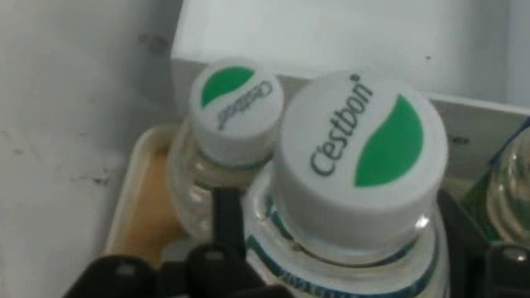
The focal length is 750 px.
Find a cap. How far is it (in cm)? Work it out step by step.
Position in the image: (236, 106)
Edge pixels: (236, 60), (236, 165)
Size in the image = 165 - 60 = 105 px
Actual size ≈ 3.6 cm
Distance = focal length · actual size / size in the image = 750 · 3.6 / 105 = 25.7 cm
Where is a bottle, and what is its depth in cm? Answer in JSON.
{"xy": [347, 200], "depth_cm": 13.9}
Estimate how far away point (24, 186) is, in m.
0.44
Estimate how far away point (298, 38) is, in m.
0.48
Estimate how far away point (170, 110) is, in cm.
45.9
